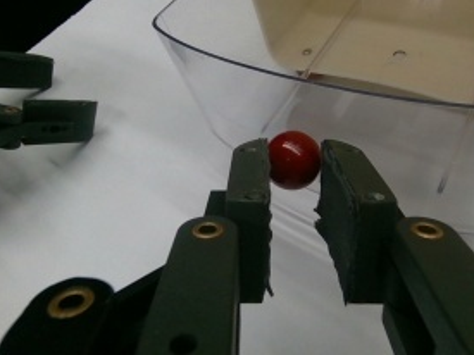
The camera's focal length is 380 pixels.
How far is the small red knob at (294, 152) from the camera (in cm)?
11.3
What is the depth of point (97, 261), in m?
0.173
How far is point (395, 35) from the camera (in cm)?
19.5
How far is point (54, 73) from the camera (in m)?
0.287
